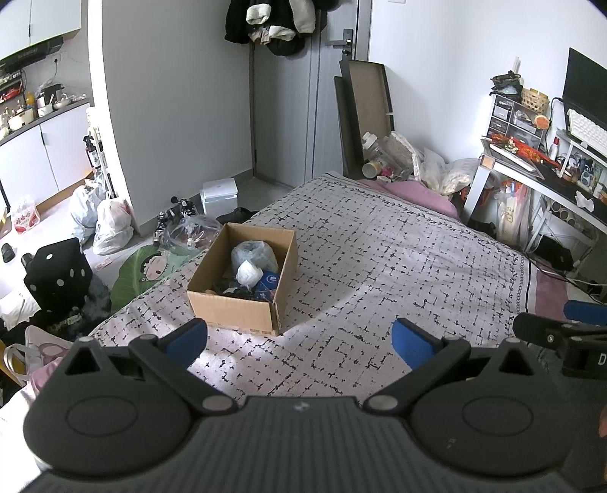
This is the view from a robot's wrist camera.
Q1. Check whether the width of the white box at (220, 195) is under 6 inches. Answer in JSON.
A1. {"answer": false}

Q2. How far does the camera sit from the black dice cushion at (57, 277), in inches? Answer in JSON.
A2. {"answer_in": 33.7}

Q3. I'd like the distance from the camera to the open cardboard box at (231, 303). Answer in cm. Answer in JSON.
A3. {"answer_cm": 43.2}

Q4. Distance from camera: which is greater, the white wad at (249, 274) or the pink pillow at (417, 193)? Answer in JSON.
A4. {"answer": "pink pillow"}

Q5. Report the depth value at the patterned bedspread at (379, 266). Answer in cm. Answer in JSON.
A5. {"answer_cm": 62.4}

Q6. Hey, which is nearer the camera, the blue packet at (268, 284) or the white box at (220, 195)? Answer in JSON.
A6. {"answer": "blue packet"}

